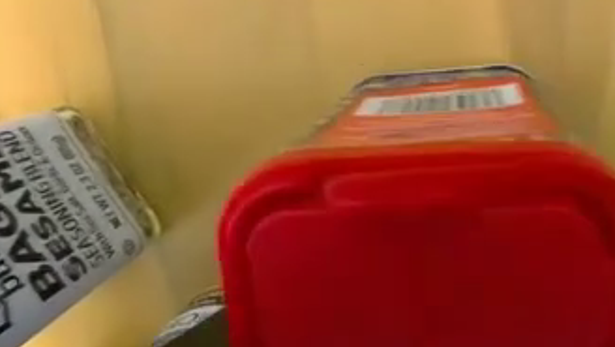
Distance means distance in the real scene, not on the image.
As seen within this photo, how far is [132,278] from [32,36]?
6.8 cm

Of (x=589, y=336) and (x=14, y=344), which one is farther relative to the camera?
(x=14, y=344)

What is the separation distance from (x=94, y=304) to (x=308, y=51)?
0.318ft

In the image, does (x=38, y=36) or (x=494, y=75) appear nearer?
(x=494, y=75)

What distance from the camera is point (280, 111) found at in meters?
0.150

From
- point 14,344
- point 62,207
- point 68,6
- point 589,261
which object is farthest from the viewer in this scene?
point 68,6

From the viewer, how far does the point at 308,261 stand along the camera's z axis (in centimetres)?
6.7

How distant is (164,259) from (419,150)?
12.0cm

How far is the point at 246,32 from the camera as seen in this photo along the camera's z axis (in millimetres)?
147

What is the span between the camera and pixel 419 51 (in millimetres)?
138

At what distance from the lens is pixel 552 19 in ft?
0.421

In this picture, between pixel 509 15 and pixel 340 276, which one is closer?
pixel 340 276

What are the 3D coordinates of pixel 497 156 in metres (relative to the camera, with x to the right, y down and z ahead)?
(0.019, -0.002, 0.061)

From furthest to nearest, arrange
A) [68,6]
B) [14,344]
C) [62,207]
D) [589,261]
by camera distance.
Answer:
[68,6]
[62,207]
[14,344]
[589,261]

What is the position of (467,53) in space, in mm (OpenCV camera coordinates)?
(36, -27, 135)

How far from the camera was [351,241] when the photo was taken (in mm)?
65

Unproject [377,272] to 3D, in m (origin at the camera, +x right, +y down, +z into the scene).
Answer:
(0.008, 0.011, 0.065)

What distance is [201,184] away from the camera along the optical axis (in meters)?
0.161

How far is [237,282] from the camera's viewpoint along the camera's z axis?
71 mm

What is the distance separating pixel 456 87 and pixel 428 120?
0.035 meters

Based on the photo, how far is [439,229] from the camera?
0.203 feet

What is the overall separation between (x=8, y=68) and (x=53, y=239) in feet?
0.195
